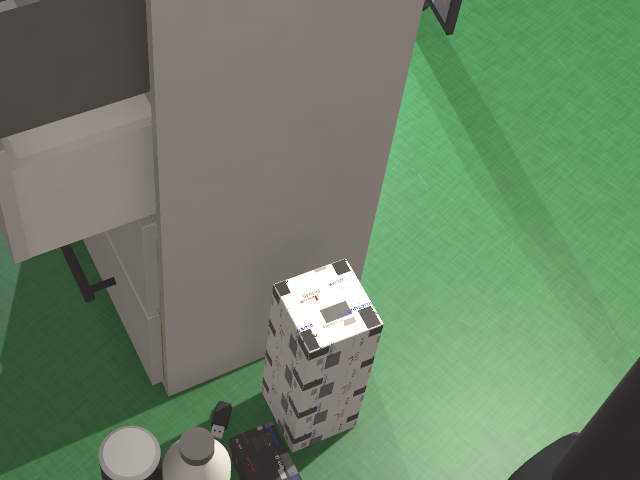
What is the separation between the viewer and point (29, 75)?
72.3 cm

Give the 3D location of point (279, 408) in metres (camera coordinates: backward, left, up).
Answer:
(-1.120, 0.040, -0.166)

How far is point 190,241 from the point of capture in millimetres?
942

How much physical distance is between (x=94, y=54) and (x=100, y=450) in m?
0.390

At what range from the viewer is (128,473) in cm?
96.7

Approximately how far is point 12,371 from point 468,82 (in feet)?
2.174

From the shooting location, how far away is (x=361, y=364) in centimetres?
103.1

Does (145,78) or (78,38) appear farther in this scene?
(145,78)

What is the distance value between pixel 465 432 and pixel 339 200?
31.0 centimetres

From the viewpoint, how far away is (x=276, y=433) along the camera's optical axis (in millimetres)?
1105

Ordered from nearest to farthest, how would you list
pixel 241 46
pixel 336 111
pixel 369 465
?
pixel 241 46, pixel 336 111, pixel 369 465

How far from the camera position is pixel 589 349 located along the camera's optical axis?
123.2cm

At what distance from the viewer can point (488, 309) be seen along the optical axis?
124.9 cm

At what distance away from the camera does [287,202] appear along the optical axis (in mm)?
966

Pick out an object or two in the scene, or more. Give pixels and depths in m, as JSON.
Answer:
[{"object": "plug", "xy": [221, 419], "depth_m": 1.137}]

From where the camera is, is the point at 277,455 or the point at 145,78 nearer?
the point at 145,78

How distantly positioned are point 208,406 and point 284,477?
0.402 ft

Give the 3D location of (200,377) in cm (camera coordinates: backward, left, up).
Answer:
(-115.7, 12.2, -14.0)
